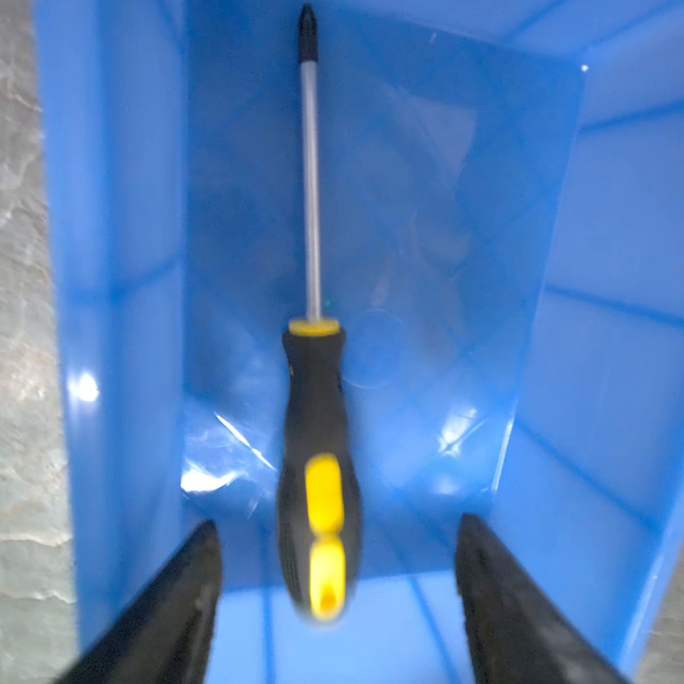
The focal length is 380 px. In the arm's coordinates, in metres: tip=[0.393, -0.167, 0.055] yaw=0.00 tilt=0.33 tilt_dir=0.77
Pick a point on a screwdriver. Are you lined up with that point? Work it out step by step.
Screwdriver: pixel (317, 540)
Spot straight below the gripper: (328, 529)
Gap right in the picture ≈ -0.003 m
Gap up in the picture ≈ -0.002 m
Picture right, in the arm's axes = (cos(yaw), sin(yaw)) = (cos(0.00), sin(0.00)) = (1.000, 0.000)
Picture up, in the arm's axes = (-sin(yaw), cos(yaw)) = (0.000, 1.000)
Move = gap right × picture right + gap up × picture up = -0.003 × (1.000, 0.000) + (-0.002) × (0.000, 1.000) = (-0.003, -0.002) m
Target = tip + move = (0.393, -0.167) + (-0.003, -0.002) = (0.390, -0.169) m
Length of the move = √((-0.003)² + (-0.002)²) = 0.004 m
Lined up (within 0.02 m)? 0.004 < 0.02, so yes
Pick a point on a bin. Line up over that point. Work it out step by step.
Bin: pixel (568, 155)
Spot straight below the gripper: (328, 529)
Gap right in the picture ≈ 0.088 m
Gap up in the picture ≈ 0.093 m
Picture right, in the arm's axes = (cos(yaw), sin(yaw)) = (cos(0.00), sin(0.00)) = (1.000, 0.000)
Picture up, in the arm's axes = (-sin(yaw), cos(yaw)) = (0.000, 1.000)
Move = gap right × picture right + gap up × picture up = 0.088 × (1.000, 0.000) + 0.093 × (0.000, 1.000) = (0.088, 0.093) m
Target = tip + move = (0.393, -0.167) + (0.088, 0.093) = (0.481, -0.074) m
Length of the move = √(0.088² + 0.093²) = 0.128 m
Lined up before moving (within 0.02 m)? 0.128 ≥ 0.02, so no
